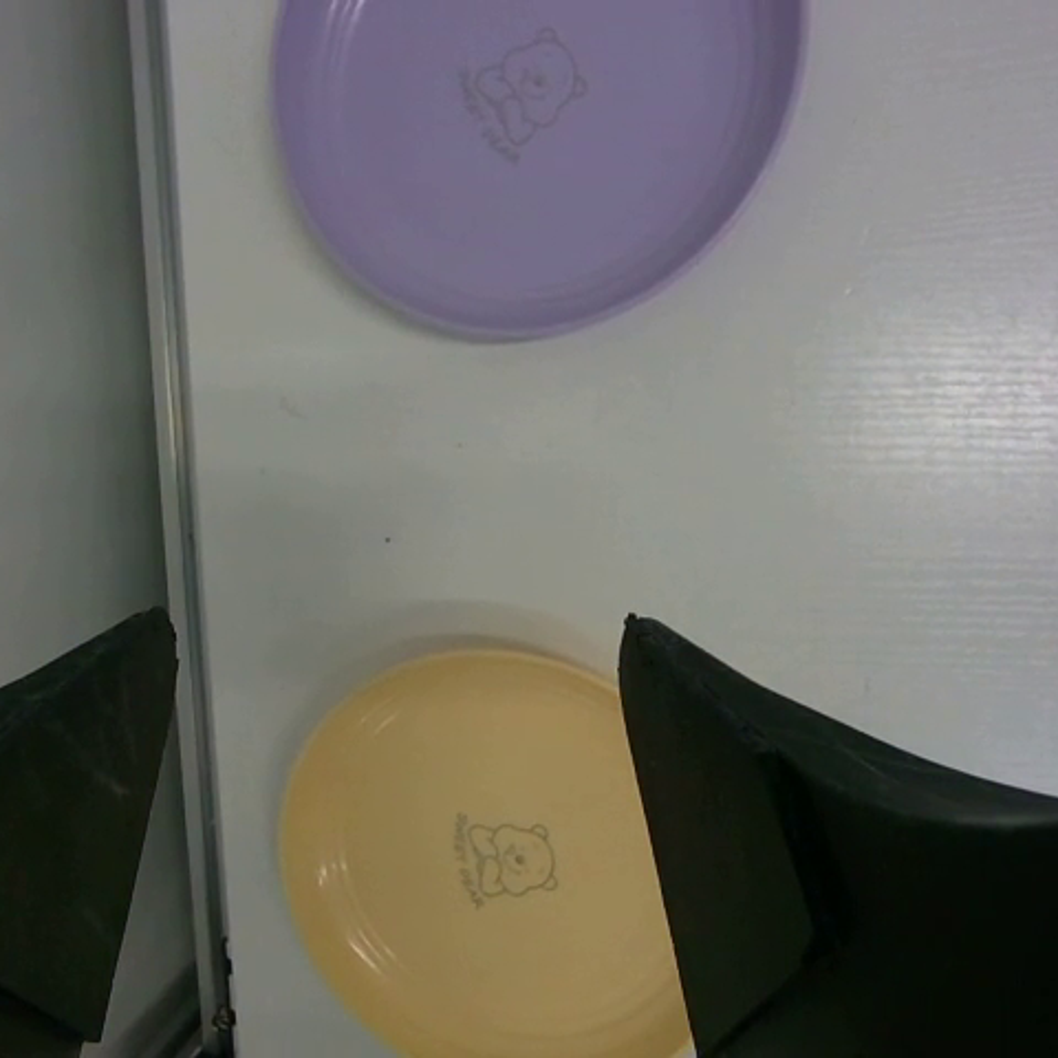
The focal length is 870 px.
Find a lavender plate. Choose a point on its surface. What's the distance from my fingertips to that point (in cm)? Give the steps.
Where the fingertips would meet: at (401, 637), depth ≈ 14.9 cm
Lavender plate: at (512, 166), depth ≈ 33.8 cm
Ahead = object depth - fingertip depth = 33.8 - 14.9 = 18.9 cm
Right of the fingertips ≈ 3.5 cm
Down from the fingertips ≈ -16.2 cm
Total distance = sqrt(ahead^2 + right^2 + down^2) = sqrt(18.9^2 + 3.5^2 + (-16.2)^2) = 25.1 cm
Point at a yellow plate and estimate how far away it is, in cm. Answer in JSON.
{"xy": [472, 893], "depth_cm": 38.3}
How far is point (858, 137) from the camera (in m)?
0.308
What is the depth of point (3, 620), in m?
0.421
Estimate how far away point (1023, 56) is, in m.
0.291
